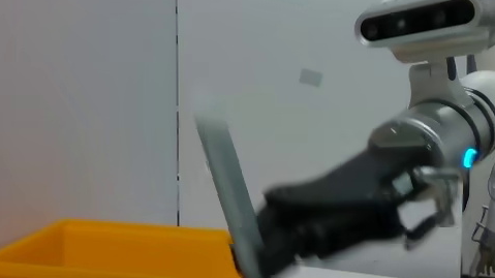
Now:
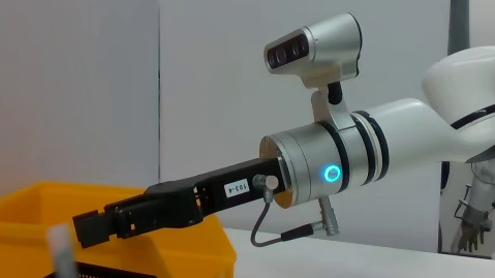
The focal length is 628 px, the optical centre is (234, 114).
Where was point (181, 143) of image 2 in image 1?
[199, 174]
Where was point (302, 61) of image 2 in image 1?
moved
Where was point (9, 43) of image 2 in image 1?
[33, 84]
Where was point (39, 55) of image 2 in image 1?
[62, 93]
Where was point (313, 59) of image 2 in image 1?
moved
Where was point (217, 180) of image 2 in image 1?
moved
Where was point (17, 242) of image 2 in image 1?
out of view
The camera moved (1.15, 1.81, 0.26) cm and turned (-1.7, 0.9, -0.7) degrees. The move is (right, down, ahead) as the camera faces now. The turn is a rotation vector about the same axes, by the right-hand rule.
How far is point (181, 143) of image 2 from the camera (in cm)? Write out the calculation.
Match in image 1: (199, 174)
Lens distortion: small
Without the rotation = (199, 174) rotated by (1.7, -0.9, 0.7) degrees = (189, 155)
Shift in y = 155 - 143 = 12 px
Pixels from centre = 155 - 114 = 41 px
Depth = (focal length * move down - pixels from centre * move ahead) / shift = (628 * 1.81 - 41 * 0.26) / 12 = (1136.68 - 10.66) / 12 = 1126.02 / 12 = 93.8 cm
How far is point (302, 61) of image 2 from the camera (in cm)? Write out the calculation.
Match in image 1: it moved, so can't triangulate
Depth by eye ≈ 48.6 cm
